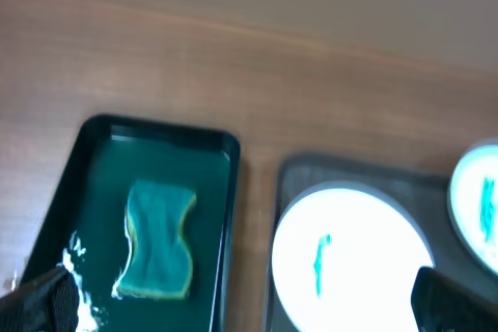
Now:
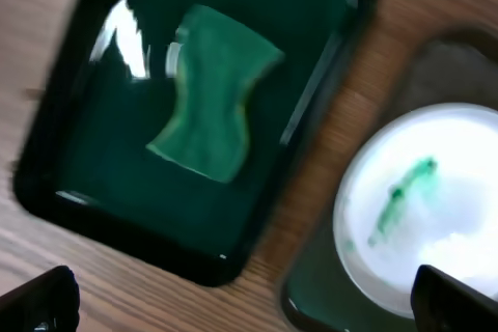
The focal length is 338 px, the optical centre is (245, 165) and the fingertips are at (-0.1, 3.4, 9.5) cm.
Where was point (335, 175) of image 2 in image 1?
[265, 268]
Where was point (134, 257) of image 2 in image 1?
out of view
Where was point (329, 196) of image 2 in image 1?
[266, 283]
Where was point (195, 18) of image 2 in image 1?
[133, 187]
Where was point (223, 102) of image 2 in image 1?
[166, 235]
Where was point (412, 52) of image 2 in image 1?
[276, 176]
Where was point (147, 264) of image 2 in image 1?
out of view
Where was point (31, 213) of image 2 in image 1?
out of view
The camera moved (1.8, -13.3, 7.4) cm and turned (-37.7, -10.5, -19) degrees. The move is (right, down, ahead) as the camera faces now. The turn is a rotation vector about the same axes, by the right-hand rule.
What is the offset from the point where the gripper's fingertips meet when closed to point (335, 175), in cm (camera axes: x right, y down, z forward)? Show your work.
Match in image 1: (265, 268)
Lens distortion: small
Without the rotation = (265, 268) rotated by (37.7, 10.5, 19) degrees = (333, 53)
Parallax in y = 53 − 175 = -122 px
Pixels from centre = 53 − 165 = -112 px
Depth = (focal length × move down − pixels from centre × move ahead) ÷ parallax = (338 × (-13.3) − (-112) × 7.4) ÷ (-122) = (-4495.4 − (-828.8)) ÷ (-122) = -3666.6 ÷ (-122) = 30.1 cm
Right of the camera = (x − centre x) × depth ÷ focal length = (335 − 245) × 30.1 ÷ 338 = 8.0 cm
Down from the camera = (y − centre y) × depth ÷ focal length = (175 − 165) × 30.1 ÷ 338 = 0.9 cm
Offset = (right, down, depth) − fingertips = (8.0, 0.9, 30.1) − (-0.1, 3.4, 9.5) = (8.1, -2.5, 20.6) cm
Between the fingers? no
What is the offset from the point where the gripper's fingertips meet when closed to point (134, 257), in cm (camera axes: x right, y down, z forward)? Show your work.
Match in image 1: out of view, so can't triangulate
Depth by eye ≈ 28.7 cm
Right of the camera = (x − centre x) × depth ÷ focal length = (134 − 245) × 28.7 ÷ 338 = -9.4 cm
Down from the camera = (y − centre y) × depth ÷ focal length = (257 − 165) × 28.7 ÷ 338 = 7.8 cm
Offset = (right, down, depth) − fingertips = (-9.4, 7.8, 28.7) − (-0.1, 3.4, 9.5) = (-9.3, 4.4, 19.2) cm
Between the fingers? no
